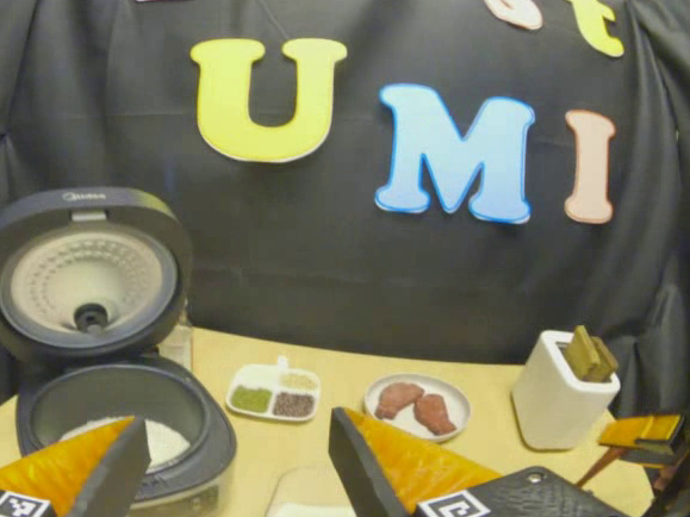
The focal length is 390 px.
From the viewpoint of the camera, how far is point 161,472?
29.4 centimetres

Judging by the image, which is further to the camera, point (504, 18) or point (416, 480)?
point (504, 18)

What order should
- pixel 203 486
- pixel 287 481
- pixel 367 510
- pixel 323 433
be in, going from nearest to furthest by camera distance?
pixel 367 510 < pixel 203 486 < pixel 287 481 < pixel 323 433

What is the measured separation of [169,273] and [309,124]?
1.776 feet

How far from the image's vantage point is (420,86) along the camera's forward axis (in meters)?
0.795

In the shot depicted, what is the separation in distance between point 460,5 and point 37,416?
1.241 metres

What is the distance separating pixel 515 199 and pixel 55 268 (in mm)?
937

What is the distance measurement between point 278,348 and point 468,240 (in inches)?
21.81

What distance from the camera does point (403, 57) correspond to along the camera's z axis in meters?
0.775

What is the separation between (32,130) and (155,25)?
1.542 ft

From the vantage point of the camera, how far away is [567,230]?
2.951 feet

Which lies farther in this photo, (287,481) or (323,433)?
(323,433)

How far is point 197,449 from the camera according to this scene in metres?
0.338

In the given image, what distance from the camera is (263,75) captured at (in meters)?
0.774

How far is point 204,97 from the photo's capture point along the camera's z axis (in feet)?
2.549

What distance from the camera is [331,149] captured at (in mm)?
830

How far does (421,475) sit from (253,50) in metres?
0.932

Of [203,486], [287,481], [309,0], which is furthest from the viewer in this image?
[309,0]

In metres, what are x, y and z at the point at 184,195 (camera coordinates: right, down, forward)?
(-0.381, -0.173, 0.842)

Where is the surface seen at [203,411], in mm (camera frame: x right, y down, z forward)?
(-160, 214, 403)

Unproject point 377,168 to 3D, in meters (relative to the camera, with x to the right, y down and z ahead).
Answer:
(0.080, -0.229, 0.846)

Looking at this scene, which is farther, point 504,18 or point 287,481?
point 504,18

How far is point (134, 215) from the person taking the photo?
329 mm
